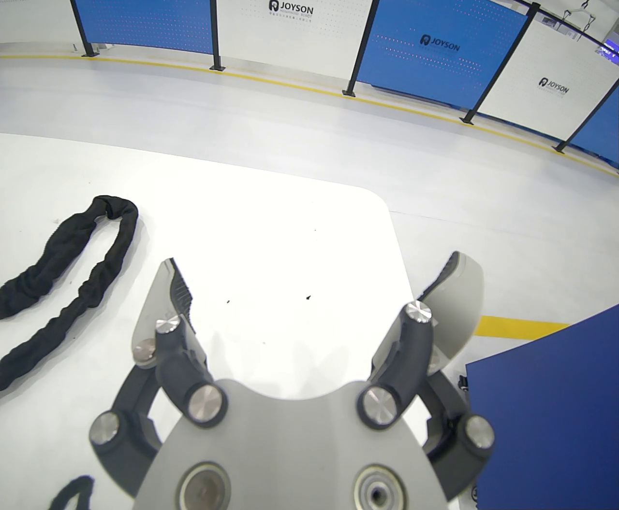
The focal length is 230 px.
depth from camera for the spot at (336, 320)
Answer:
I'd say 26.5 centimeters.
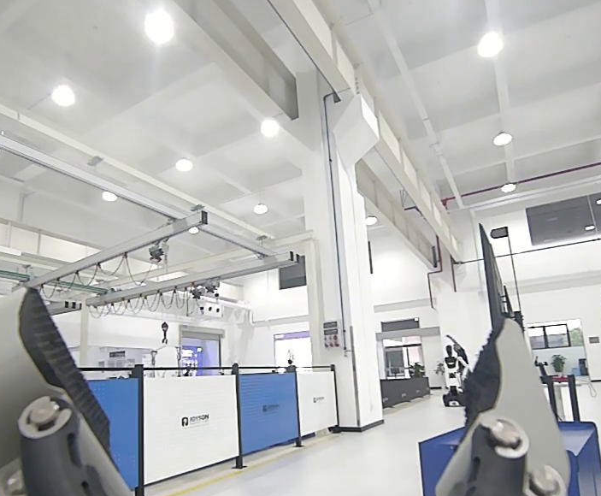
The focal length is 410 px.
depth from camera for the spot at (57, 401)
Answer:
I'd say 8.0 centimeters.
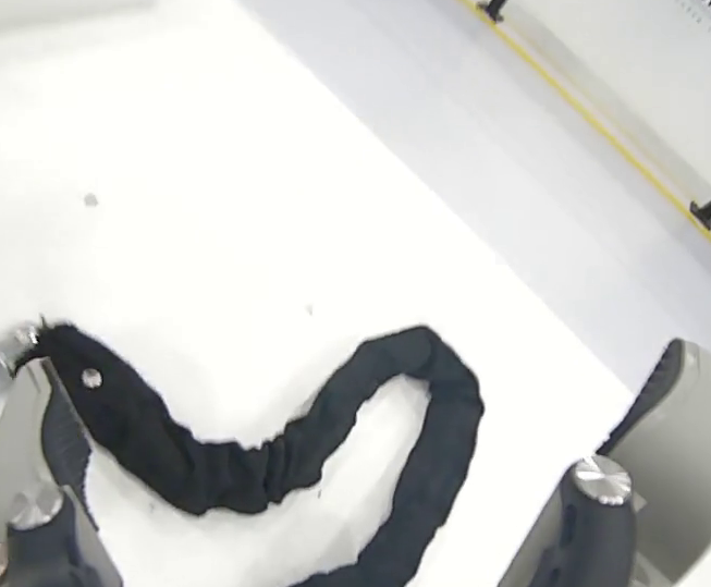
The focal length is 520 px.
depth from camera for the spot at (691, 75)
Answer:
I'd say 236.4 centimeters.
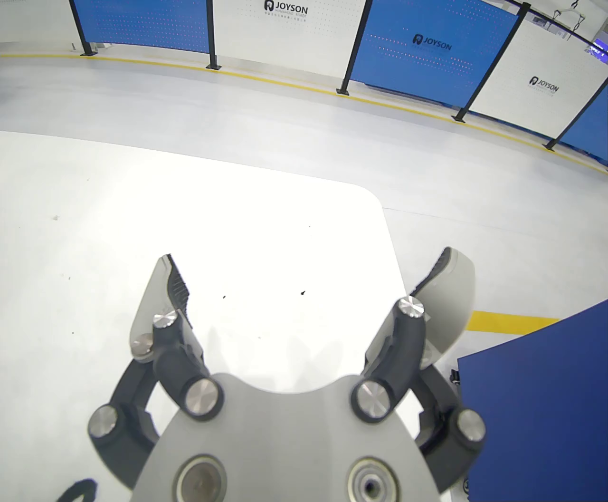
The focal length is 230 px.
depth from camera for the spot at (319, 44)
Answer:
I'd say 213.8 centimeters.
